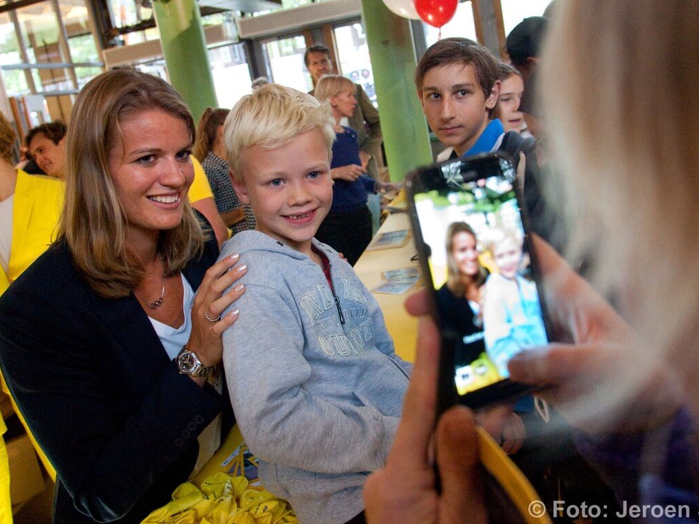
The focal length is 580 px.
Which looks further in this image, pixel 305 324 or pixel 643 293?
pixel 305 324

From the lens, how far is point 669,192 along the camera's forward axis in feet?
1.10

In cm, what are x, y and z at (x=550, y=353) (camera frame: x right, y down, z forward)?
(14, 7, 41)

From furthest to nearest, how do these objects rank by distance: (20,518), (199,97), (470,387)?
(199,97)
(20,518)
(470,387)

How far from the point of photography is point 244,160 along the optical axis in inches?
44.5

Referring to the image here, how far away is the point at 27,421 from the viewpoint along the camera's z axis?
1.07 metres

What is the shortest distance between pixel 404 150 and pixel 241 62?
5947mm

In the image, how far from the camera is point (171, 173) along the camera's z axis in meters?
1.24

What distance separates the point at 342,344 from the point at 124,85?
0.71 meters

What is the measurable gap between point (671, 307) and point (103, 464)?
99 cm

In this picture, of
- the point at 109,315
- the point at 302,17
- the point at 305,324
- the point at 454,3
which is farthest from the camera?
the point at 302,17

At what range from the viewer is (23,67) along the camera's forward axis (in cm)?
951

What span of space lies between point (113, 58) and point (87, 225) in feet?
35.6

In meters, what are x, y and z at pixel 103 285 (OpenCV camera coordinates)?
(-0.48, 0.05, 1.15)

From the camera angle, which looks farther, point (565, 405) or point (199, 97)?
point (199, 97)

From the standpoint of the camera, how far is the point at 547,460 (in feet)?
1.36

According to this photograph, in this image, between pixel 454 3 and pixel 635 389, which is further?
pixel 454 3

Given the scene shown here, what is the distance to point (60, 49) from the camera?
10390mm

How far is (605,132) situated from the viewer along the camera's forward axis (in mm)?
342

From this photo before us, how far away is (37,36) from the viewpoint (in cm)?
1011

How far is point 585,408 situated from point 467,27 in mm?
6953

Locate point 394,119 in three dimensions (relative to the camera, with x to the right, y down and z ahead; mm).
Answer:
(470, -1484, 6014)

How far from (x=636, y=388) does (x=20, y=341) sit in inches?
41.5
